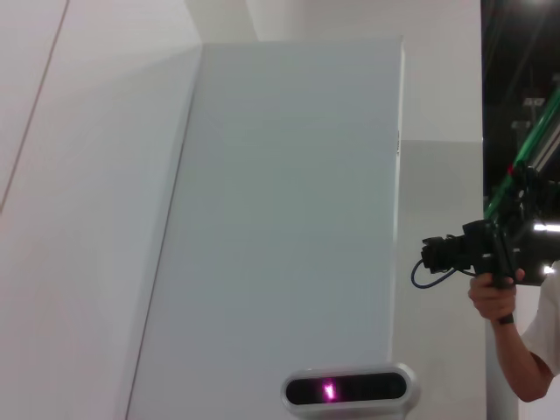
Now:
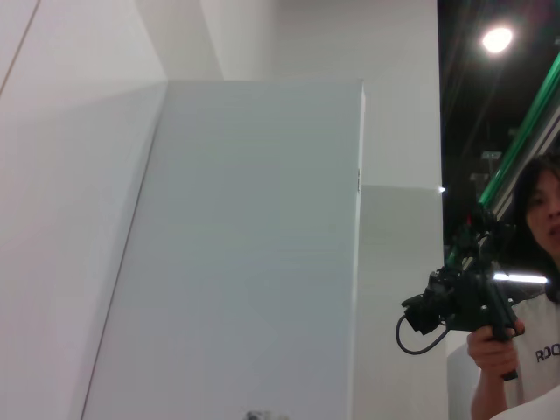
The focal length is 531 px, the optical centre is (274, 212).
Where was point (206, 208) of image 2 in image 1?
[246, 174]
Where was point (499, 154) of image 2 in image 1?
[542, 101]
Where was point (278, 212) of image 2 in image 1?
[318, 176]
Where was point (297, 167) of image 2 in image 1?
[335, 130]
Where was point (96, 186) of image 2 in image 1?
[140, 157]
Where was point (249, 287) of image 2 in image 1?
[291, 251]
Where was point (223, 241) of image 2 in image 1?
[264, 206]
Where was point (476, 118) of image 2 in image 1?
[518, 63]
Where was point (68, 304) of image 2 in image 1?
[121, 272]
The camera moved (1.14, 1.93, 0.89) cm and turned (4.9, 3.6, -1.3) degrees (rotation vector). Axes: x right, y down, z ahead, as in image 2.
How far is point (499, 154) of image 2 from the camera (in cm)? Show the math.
Match in image 1: (542, 101)
Lens distortion: small
With the camera's turn undone = (542, 101) rotated by (-4.9, -3.6, 1.3) degrees = (500, 156)
Shift in y = 156 - 154 = 2 px, too small to triangulate
Depth by eye ≈ 542.5 cm
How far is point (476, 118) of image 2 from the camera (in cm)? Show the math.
Match in image 1: (518, 63)
Lens distortion: small
With the camera's turn undone = (518, 63) rotated by (-4.9, -3.6, 1.3) degrees = (477, 119)
Shift in x = 477 - 476 = 1 px, too small to triangulate
Depth by eye ≈ 515.0 cm
